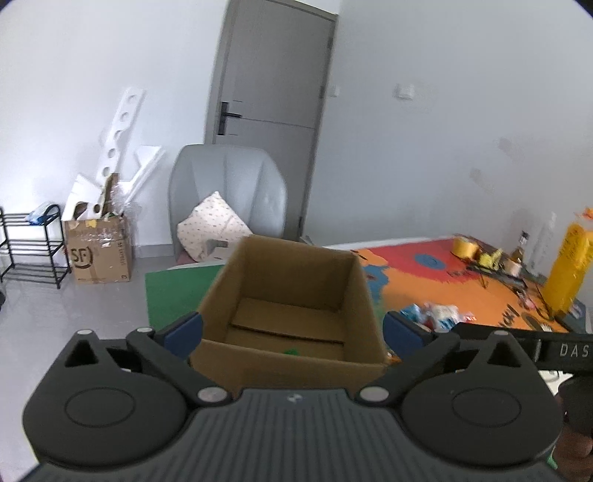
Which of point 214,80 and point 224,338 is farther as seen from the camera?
point 214,80

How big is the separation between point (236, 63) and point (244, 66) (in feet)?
0.193

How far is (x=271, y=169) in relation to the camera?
109.3 centimetres

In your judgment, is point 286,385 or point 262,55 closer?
point 286,385

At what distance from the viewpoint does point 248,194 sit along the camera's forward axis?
3.628ft

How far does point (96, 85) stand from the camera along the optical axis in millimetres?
1167

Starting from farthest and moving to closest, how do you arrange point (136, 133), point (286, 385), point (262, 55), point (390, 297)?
point (262, 55) > point (136, 133) > point (390, 297) > point (286, 385)

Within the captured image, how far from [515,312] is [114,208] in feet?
6.054

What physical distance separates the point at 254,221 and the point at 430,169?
0.904 m

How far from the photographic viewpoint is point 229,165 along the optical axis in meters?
1.067

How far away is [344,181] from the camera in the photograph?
1848mm

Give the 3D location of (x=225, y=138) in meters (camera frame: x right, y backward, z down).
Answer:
(-0.466, -1.762, -0.759)

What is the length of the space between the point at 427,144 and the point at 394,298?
109.3 cm

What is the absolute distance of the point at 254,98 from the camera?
5.664 ft

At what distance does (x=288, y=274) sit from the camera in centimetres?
38.1

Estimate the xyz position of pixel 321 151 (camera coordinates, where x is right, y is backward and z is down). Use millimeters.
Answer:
(221, -2047, -753)

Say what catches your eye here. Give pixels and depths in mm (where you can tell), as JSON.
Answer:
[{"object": "black rack", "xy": [29, 244]}, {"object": "grey chair", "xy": [226, 192], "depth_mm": 1076}, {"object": "open cardboard box", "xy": [296, 267], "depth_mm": 376}, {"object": "yellow bag", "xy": [568, 270]}, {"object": "tape roll", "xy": [464, 247], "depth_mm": 707}, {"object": "SF carton", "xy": [98, 248], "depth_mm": 1336}]

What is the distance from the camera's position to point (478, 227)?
3.355 ft
